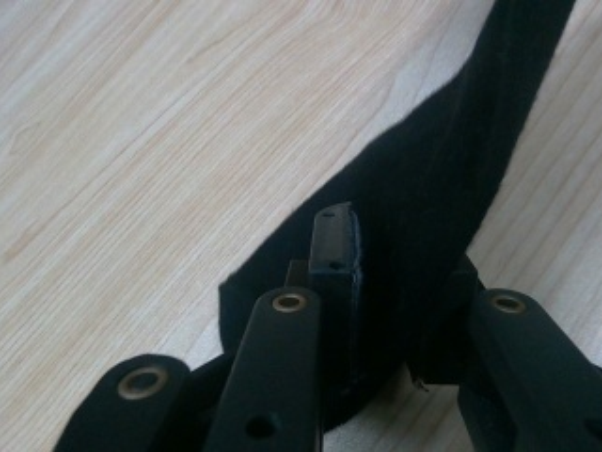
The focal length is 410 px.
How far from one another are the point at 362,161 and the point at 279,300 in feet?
0.200

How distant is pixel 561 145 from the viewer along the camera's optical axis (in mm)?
113

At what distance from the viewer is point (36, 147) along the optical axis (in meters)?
0.212

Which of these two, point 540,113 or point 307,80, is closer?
point 540,113

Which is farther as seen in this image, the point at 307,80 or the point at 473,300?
the point at 307,80

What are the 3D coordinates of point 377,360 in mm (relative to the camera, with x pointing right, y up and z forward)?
(16, -28, 82)

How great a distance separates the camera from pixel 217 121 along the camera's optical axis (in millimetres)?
171

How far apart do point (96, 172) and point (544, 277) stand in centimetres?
17.9

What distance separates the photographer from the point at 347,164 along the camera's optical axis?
132 mm

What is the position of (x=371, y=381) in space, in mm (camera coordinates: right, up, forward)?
(16, -34, 88)

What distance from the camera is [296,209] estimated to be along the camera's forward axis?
0.436ft

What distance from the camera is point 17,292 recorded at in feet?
0.574

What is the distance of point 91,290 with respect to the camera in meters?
0.160

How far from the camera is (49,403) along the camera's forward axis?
0.146 meters

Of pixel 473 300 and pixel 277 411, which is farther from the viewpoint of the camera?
pixel 473 300

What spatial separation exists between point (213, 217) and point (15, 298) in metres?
0.092

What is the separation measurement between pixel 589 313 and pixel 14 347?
0.194m
